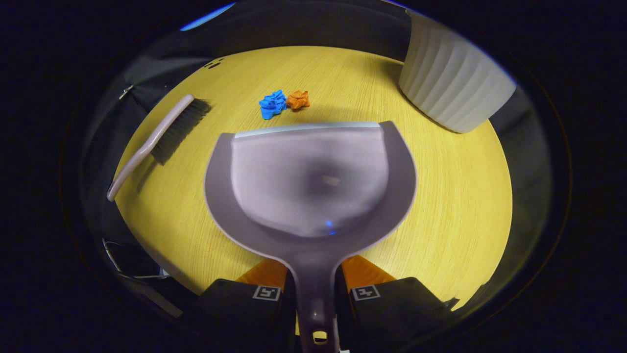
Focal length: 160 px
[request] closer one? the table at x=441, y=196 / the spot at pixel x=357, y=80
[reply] The table at x=441, y=196 is nearer the lens.
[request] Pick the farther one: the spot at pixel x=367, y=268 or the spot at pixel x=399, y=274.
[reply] The spot at pixel x=399, y=274, I'd say.
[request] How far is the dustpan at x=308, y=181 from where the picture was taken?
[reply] Approximately 0.15m.
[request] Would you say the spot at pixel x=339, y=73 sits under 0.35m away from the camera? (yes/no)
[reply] Yes.
